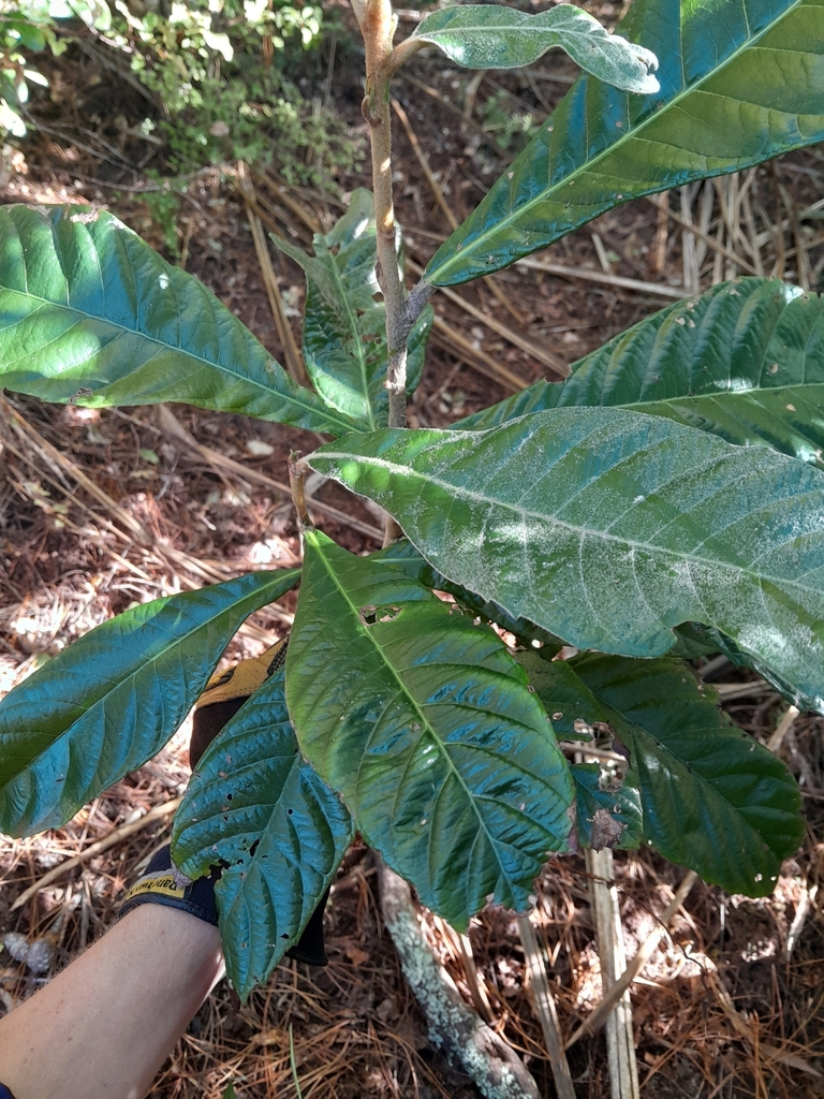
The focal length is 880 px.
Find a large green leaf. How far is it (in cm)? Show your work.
Pixel: (424, 733)
Edge pixels: (306, 536), (527, 902)
Size in the image = √((527 − 306)² + (902 − 536)²) = 428 px
Physical size ≈ 18.7 cm
Depth = focal length × physical size ÷ size in the image = 880 × 18.7 ÷ 428 = 38.4 cm
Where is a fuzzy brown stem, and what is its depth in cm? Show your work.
Pixel: (299, 488)
Edge pixels: (294, 451), (305, 530)
Size in the image = √((305 − 294)² + (530 − 451)²) = 80 px
Physical size ≈ 4.7 cm
Depth = focal length × physical size ÷ size in the image = 880 × 4.7 ÷ 80 = 51.7 cm
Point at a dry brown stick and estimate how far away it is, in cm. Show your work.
Pixel: (255, 472)
Edge pixels: (158, 415), (380, 539)
Size in the image = √((380 − 158)² + (539 − 415)²) = 254 px
Physical size ≈ 26.1 cm
Depth = focal length × physical size ÷ size in the image = 880 × 26.1 ÷ 254 = 90.4 cm
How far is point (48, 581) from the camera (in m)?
0.83
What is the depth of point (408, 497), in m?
0.42
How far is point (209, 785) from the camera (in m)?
0.48
